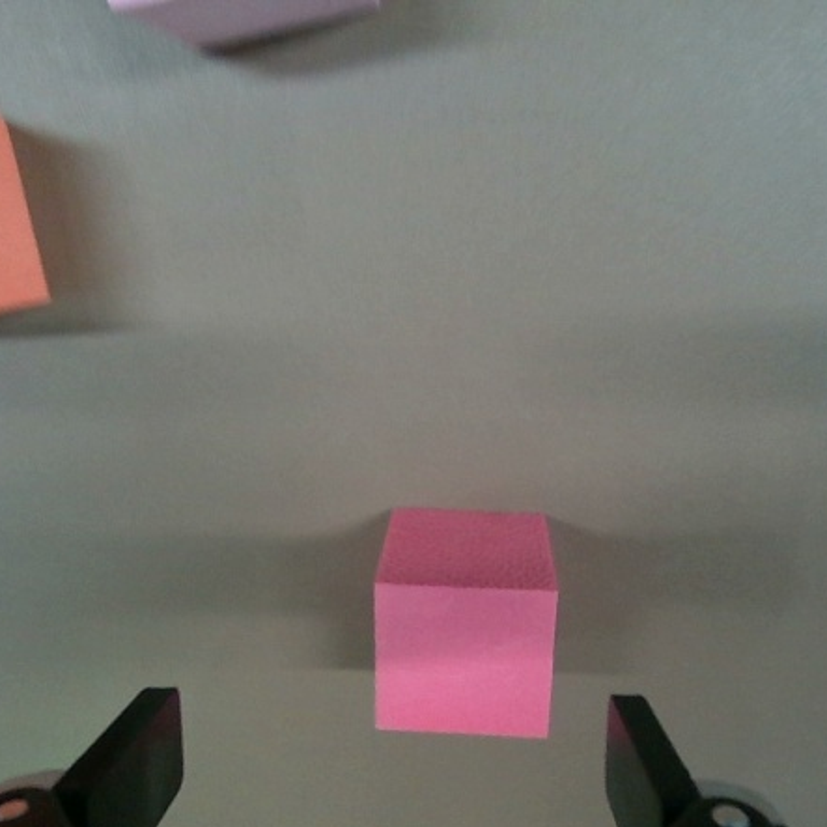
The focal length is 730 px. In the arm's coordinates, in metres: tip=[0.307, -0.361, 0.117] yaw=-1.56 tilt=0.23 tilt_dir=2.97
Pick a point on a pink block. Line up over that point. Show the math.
Pink block: at (467, 622)
Spot straight below the gripper: (417, 583)
Gap right in the picture ≈ 0.016 m
Gap up in the picture ≈ -0.012 m
Picture right, in the arm's axes = (cos(yaw), sin(yaw)) = (cos(-1.56), sin(-1.56)) = (0.011, -1.000)
Picture up, in the arm's axes = (-sin(yaw), cos(yaw)) = (1.000, 0.011)
Move = gap right × picture right + gap up × picture up = 0.016 × (0.011, -1.000) + (-0.012) × (1.000, 0.011) = (-0.012, -0.016) m
New position = tip + move = (0.307, -0.361) + (-0.012, -0.016) = (0.295, -0.377) m
Distance to move = √((-0.012)² + (-0.016)²) = 0.02000 m
Lined up to begin with (within 0.02 m)? 0.02000 ≥ 0.02, so no
